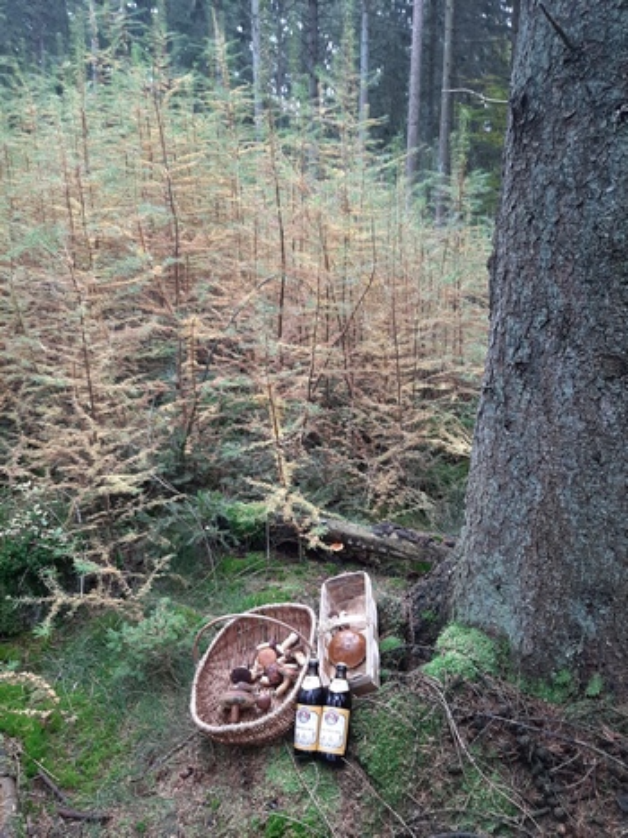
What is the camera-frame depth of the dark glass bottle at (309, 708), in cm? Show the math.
Edges: (316, 659), (301, 758)
Physical size parallel to the image plane ≈ 34.7 cm
Apparent size = √((316 - 301)² + (758 - 659)²) = 100 px
Focal length ≈ 560 px
Distance from the camera = focal length × physical size / apparent size = 560 × 34.7 / 100 = 194.3 cm
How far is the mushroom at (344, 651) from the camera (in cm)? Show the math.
Edges: (348, 628), (348, 669)
Physical size parallel to the image plane ≈ 16.8 cm
Apparent size = 669 - 628 = 41 px
Distance from the camera = focal length × physical size / apparent size = 560 × 16.8 / 41 = 229.5 cm
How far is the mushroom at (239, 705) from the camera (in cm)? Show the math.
Edges: (236, 684), (236, 723)
Physical size parallel to the image plane ≈ 14.7 cm
Apparent size = 723 - 684 = 39 px
Distance from the camera = focal length × physical size / apparent size = 560 × 14.7 / 39 = 211.1 cm
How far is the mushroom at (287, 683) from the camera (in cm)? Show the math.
Edges: (287, 665), (278, 698)
Physical size parallel to the image plane ≈ 13.9 cm
Apparent size = √((287 - 278)² + (698 - 665)²) = 34 px
Distance from the camera = focal length × physical size / apparent size = 560 × 13.9 / 34 = 228.9 cm
